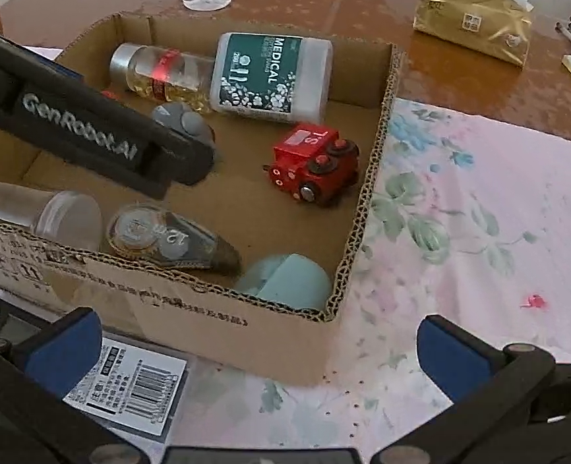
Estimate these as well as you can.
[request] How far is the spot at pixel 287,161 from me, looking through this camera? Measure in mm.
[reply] 308 mm
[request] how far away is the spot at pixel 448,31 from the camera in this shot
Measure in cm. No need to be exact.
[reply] 48 cm
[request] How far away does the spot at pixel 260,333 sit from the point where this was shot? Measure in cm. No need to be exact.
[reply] 21 cm
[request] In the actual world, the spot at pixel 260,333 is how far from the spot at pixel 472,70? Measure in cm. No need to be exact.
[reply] 38 cm
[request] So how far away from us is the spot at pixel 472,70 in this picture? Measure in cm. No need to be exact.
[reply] 46 cm
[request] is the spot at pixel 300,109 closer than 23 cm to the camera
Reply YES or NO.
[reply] NO
